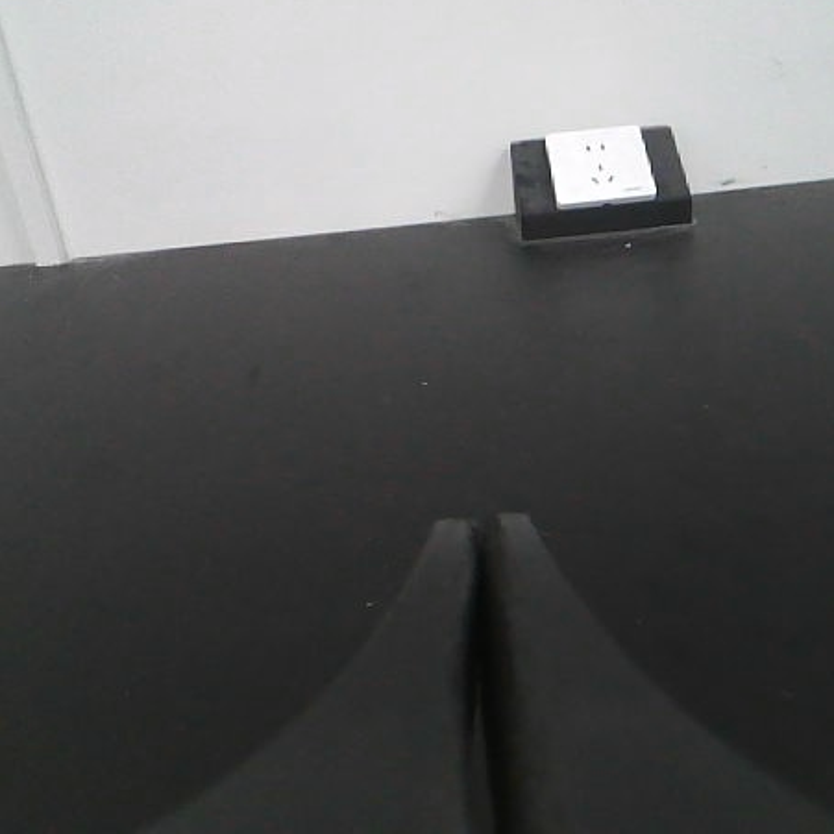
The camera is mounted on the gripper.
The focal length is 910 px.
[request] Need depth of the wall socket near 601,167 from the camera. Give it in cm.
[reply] The wall socket near 601,167 sits about 80.6 centimetres away.
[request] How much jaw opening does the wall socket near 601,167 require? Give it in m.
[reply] Somewhere near 0.085 metres.
